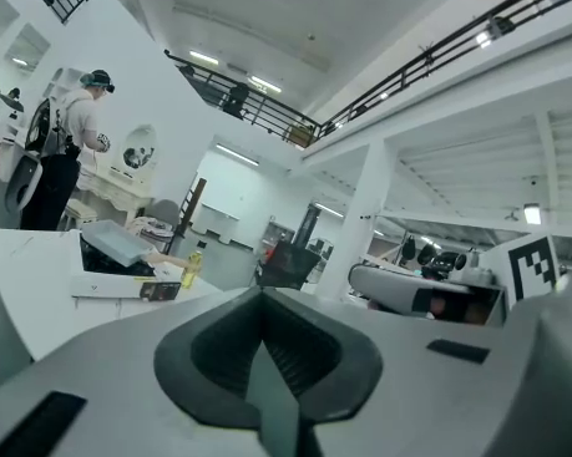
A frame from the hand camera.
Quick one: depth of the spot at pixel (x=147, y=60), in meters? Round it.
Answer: 1.6 meters
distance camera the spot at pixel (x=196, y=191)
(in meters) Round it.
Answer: 3.5 meters
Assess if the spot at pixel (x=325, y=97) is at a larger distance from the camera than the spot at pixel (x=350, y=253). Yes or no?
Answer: Yes
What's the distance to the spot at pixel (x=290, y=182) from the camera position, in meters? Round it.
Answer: 5.4 meters
